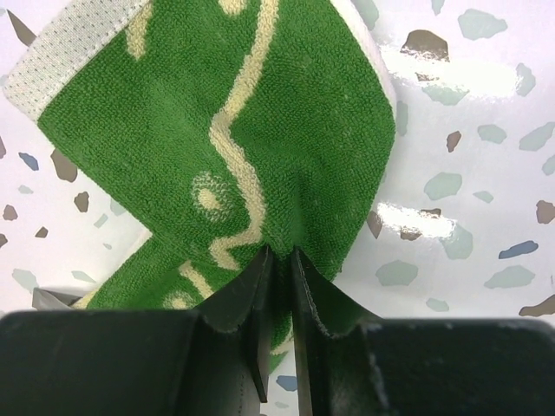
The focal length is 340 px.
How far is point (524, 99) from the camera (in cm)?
13.1
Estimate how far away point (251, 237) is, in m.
0.140
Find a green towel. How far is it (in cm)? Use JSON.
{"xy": [231, 120], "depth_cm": 14.0}
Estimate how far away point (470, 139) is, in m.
0.140
